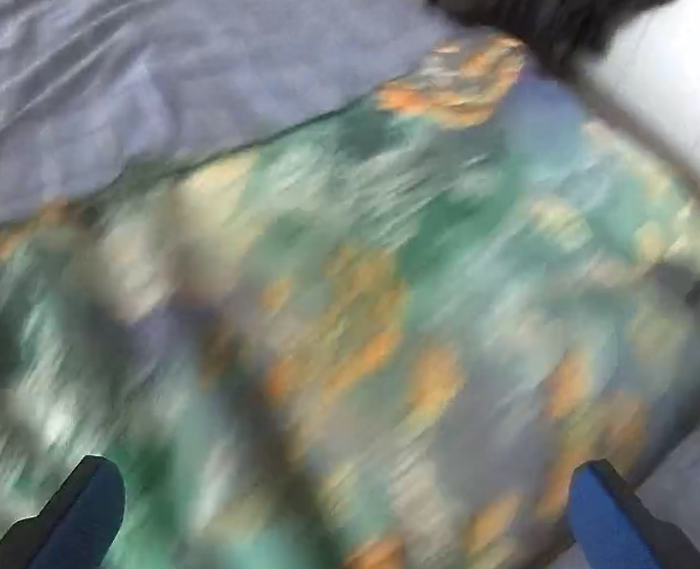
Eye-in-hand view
Please tell me the depth of point x=286, y=113 as seen from the camera.
[1] 18 in [2] 30 in [3] 7 in [4] 11 in
-> [1] 18 in
For this image, determine the depth of point x=518, y=268.
[1] 1 in [2] 5 in [3] 3 in [4] 12 in
-> [4] 12 in
Work out how far point x=286, y=113 is from point x=346, y=373.
[1] 25 in [2] 105 in [3] 12 in [4] 51 in
-> [3] 12 in
From where this photo was taken, how far away is point x=44, y=449?
[1] 7 in [2] 2 in [3] 4 in
-> [1] 7 in
For point x=115, y=227 and point x=650, y=0, which is farther from the camera?
[1] point x=650, y=0 [2] point x=115, y=227
-> [1] point x=650, y=0
camera distance: point x=346, y=373 less than point x=140, y=5?
[1] Yes [2] No
-> [1] Yes
